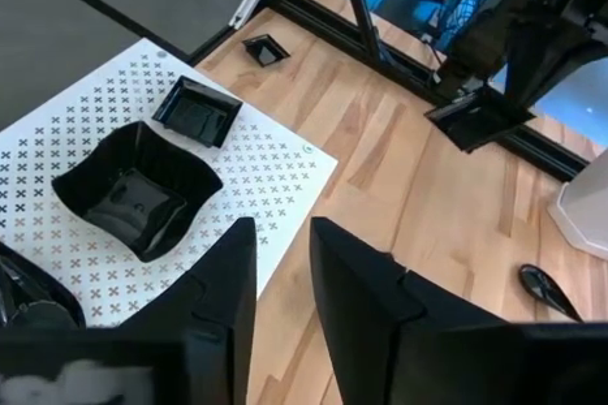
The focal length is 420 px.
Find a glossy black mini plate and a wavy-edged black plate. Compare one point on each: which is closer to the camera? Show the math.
Glossy black mini plate: at (197, 112), depth: about 37.5 cm
Wavy-edged black plate: at (137, 189), depth: about 31.7 cm
Compare the depths: 31.7 < 37.5
Closer: wavy-edged black plate
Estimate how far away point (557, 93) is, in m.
2.769
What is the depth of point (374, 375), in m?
0.067
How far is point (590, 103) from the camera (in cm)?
281.2
